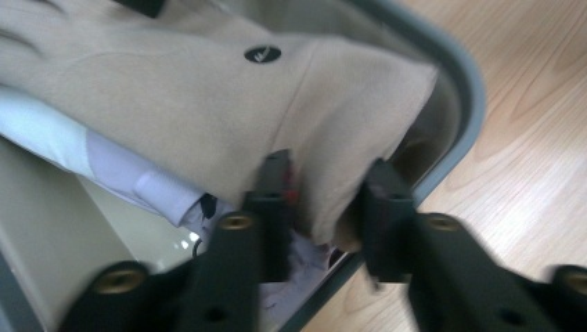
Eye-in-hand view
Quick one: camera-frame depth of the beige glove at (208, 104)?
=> The distance between the lens and the beige glove at (208, 104) is 101 millimeters.
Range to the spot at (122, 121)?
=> In this image, the depth of the spot at (122, 121) is roughly 99 millimeters.
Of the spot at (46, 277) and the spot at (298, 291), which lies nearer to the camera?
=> Between the spot at (46, 277) and the spot at (298, 291), the lens is nearest to the spot at (298, 291).
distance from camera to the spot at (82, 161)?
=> The spot at (82, 161) has a depth from the camera of 116 millimeters.
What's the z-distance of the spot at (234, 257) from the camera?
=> The spot at (234, 257) lies at roughly 60 millimeters from the camera.
